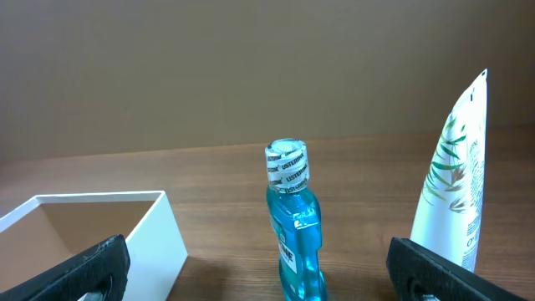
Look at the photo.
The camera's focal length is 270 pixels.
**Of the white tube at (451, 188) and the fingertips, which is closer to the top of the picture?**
the white tube at (451, 188)

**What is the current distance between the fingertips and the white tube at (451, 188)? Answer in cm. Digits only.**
13.0

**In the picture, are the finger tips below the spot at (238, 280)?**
no

